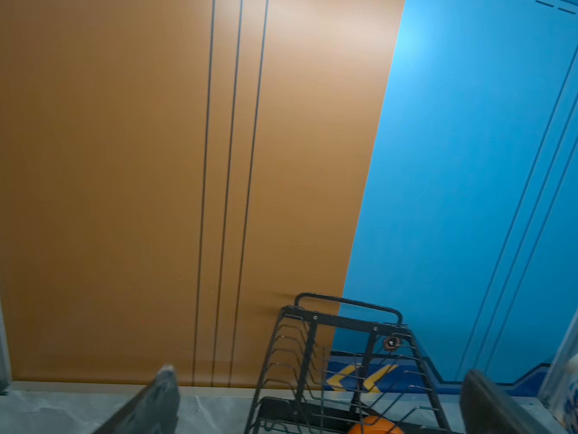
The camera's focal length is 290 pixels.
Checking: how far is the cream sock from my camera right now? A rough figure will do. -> I can't tell, because I don't see any cream sock.
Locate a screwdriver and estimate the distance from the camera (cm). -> I don't see a screwdriver.
Tell me the distance between the camera and the point at column 447, row 312. A rough figure will do. -> 60 centimeters
The point at column 380, row 226 is how far from the point at column 62, row 17? A rough figure will do. -> 56 centimeters
Find a rack and give the pixel. -> column 344, row 321
